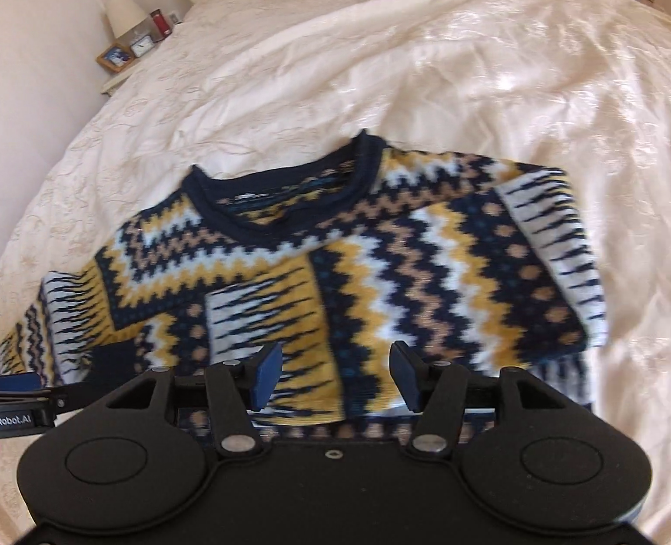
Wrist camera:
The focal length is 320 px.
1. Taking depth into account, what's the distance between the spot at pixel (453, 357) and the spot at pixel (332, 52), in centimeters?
Approx. 40.2 centimeters.
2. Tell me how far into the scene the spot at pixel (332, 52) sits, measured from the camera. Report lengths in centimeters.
Approx. 36.5 centimeters.
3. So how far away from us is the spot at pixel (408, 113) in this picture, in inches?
Approx. 10.4 inches.
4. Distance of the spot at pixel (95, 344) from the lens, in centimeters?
Approx. 24.0 centimeters.
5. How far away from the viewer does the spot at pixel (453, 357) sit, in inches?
Approx. 6.5 inches.
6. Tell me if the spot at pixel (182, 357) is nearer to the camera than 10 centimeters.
No.
